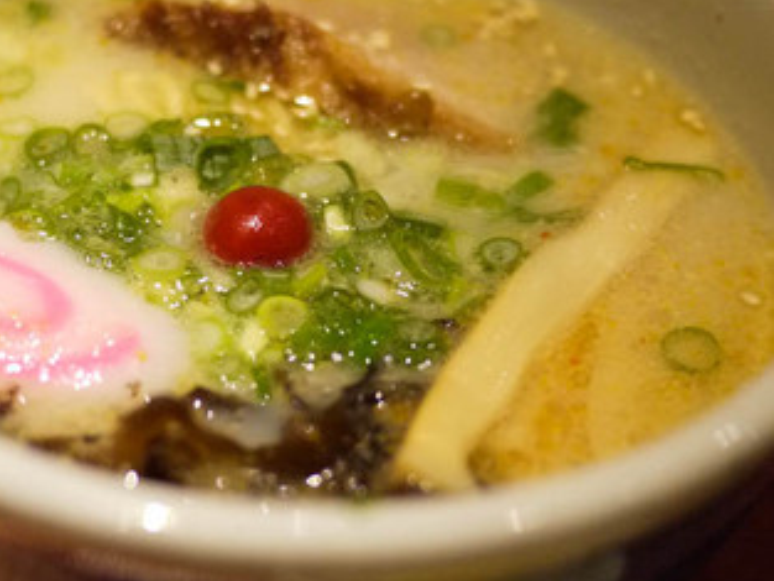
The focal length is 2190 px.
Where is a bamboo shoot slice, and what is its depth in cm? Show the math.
Position in the image: (532, 325)
Opposite edges: (399, 480), (691, 154)
Size in the image = sqrt((691 - 399)**2 + (480 - 154)**2) = 438 px
Actual size ~ 6.3 cm
Depth = focal length * actual size / size in the image = 2190 * 6.3 / 438 = 31.5 cm
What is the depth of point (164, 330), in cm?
31.2
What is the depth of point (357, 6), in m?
0.384
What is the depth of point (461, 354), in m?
0.306
